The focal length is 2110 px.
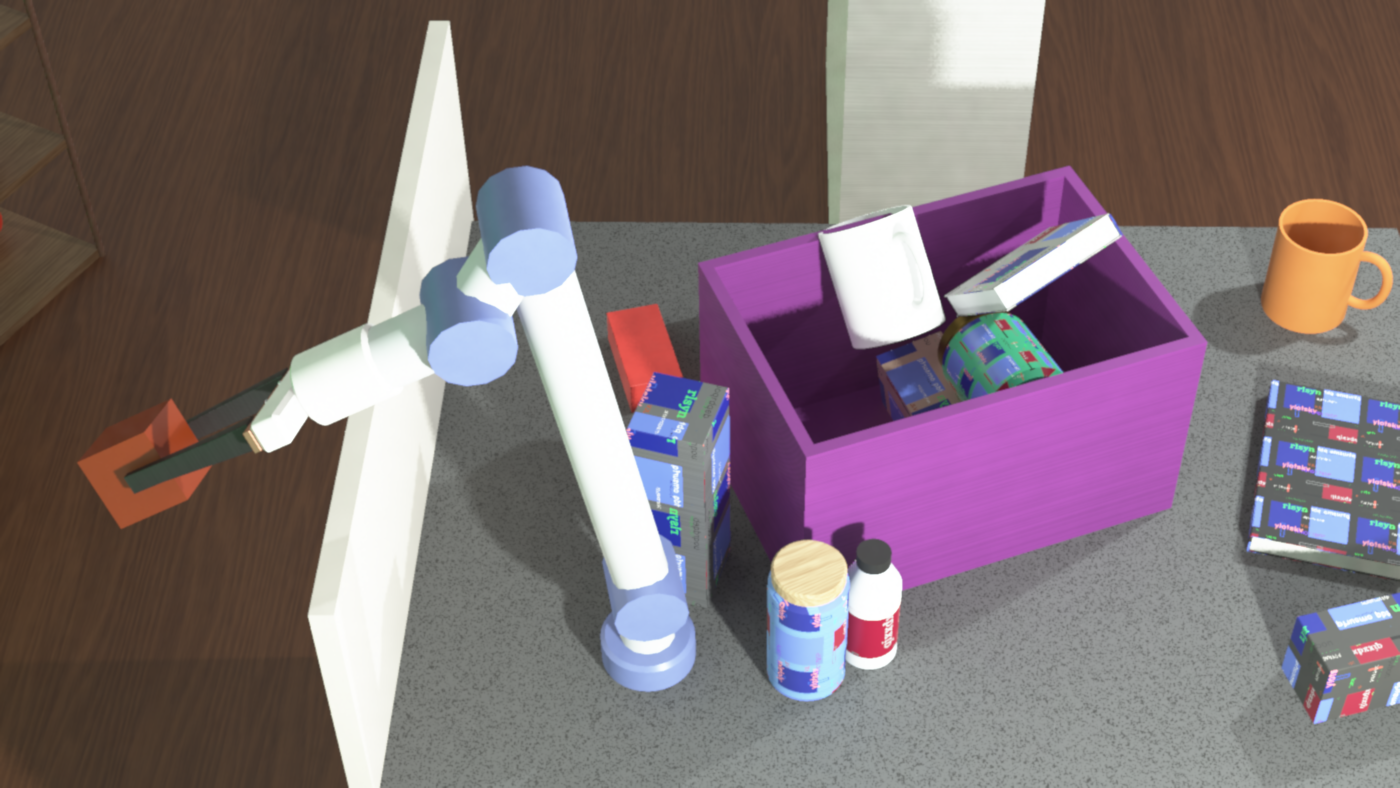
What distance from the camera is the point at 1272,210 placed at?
11.506ft

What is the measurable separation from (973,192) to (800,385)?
0.26 meters

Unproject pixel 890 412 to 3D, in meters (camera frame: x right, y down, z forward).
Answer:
(0.189, 0.018, 2.085)

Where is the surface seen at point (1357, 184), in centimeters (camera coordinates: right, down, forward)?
(110.8, -35.3, 355.0)

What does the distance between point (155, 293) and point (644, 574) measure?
1863mm

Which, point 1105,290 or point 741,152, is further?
point 741,152

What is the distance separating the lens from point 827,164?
3609mm

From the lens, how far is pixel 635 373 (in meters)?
2.09

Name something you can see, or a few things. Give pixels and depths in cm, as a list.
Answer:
- block (137, 452): 156.8 cm
- mug (882, 278): 190.9 cm

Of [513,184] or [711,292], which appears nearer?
[513,184]

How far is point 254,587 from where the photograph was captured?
2.98 meters

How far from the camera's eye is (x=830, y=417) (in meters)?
2.09

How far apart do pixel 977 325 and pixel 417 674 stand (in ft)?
1.97

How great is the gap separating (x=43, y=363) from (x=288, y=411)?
6.308 feet

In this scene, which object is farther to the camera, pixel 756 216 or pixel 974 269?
pixel 756 216

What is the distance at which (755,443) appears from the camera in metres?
1.91

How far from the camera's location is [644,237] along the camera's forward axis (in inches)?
90.08

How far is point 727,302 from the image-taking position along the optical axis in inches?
74.50
